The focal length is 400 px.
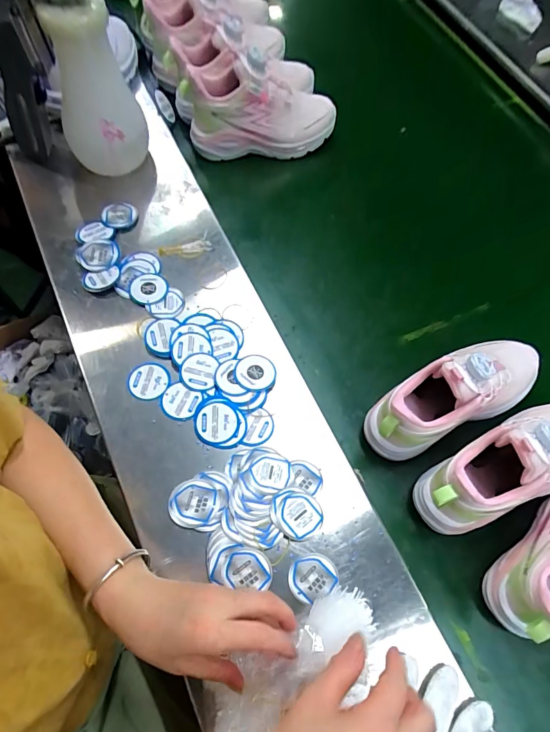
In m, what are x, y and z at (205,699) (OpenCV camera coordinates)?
(-0.059, 0.281, 0.278)

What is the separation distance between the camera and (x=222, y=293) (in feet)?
1.795

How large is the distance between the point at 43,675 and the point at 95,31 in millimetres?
620

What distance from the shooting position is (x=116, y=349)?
0.490 meters

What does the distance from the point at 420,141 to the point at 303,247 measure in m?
0.282

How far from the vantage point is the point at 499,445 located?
38.1 cm

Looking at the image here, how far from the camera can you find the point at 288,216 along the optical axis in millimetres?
668

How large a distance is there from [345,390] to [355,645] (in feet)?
0.986

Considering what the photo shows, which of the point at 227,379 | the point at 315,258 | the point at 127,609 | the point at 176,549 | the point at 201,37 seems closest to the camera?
the point at 127,609

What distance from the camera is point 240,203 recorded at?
0.675 m

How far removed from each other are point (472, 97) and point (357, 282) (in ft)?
1.225

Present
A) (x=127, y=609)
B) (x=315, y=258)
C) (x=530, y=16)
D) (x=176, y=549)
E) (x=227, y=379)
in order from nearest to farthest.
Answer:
(x=127, y=609)
(x=176, y=549)
(x=227, y=379)
(x=315, y=258)
(x=530, y=16)

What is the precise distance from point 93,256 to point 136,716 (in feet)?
1.853

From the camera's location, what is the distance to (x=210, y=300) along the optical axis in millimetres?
541

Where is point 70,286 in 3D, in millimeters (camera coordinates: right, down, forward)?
(-266, -91, 537)

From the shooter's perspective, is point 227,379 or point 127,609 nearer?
point 127,609

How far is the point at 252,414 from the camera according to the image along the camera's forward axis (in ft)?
1.472

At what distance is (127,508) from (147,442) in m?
0.076

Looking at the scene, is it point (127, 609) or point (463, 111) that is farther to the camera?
point (463, 111)

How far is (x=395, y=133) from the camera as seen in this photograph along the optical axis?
2.417 feet

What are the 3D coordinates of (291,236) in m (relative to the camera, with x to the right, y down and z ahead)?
(0.020, -0.176, 0.650)

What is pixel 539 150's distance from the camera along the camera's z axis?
0.720 metres

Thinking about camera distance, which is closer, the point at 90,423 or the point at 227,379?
the point at 227,379
